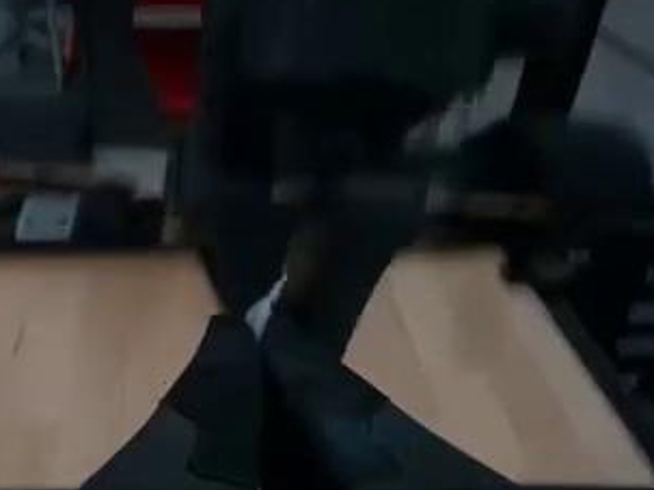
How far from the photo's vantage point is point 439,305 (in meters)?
0.601

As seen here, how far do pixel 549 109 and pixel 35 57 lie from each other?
290.3 cm

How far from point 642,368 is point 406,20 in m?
0.719

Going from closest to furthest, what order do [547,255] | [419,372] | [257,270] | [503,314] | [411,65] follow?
1. [411,65]
2. [257,270]
3. [419,372]
4. [503,314]
5. [547,255]

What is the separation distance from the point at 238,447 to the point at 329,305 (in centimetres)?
12.5

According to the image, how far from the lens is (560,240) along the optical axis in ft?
2.219

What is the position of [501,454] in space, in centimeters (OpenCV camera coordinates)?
(10.8, 13.4, 48.0)

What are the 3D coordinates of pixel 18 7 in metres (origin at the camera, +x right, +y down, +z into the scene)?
(-1.309, -1.018, 2.770)

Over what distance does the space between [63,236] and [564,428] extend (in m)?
0.415

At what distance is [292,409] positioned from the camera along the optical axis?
3.06 inches

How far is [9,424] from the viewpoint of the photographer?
0.440 metres

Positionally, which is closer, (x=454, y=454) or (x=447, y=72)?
(x=454, y=454)

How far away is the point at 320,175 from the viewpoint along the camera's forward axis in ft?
0.601

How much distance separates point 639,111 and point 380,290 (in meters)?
2.845

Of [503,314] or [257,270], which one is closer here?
[257,270]

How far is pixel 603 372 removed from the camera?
55.8cm

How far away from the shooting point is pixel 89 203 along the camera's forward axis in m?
0.623

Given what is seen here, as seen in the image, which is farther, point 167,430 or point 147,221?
point 147,221

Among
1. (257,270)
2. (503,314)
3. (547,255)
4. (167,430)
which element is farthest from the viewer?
(547,255)

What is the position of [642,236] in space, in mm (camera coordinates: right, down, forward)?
(274, -9, 687)

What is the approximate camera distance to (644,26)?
158.54 inches

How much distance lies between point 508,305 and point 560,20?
48.3cm

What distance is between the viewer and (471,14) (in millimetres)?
144
